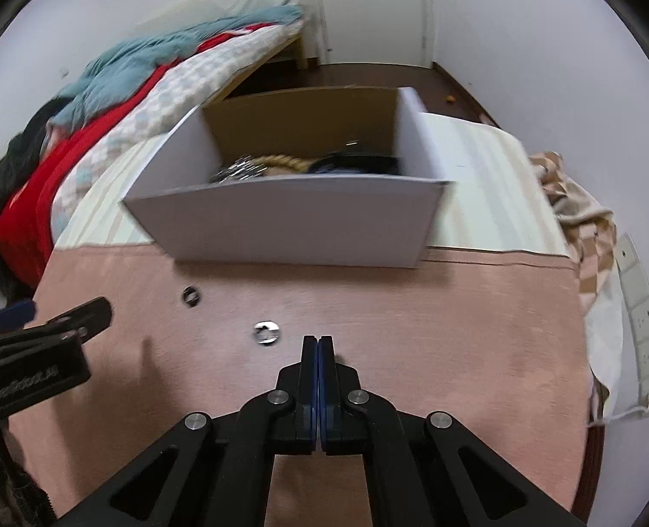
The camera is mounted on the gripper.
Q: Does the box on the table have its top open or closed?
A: Open at the top
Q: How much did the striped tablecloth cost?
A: The photo doesn't show what the tablecloth cost, so I can't tell.
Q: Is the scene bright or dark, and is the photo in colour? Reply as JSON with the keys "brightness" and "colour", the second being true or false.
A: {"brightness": "bright", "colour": true}
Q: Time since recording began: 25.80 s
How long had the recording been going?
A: 25.80 s
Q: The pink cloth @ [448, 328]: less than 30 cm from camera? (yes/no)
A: yes
